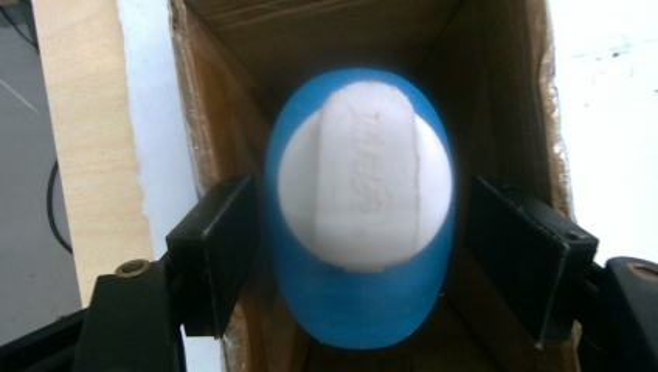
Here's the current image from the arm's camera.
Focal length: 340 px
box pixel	<225, 30>
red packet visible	no
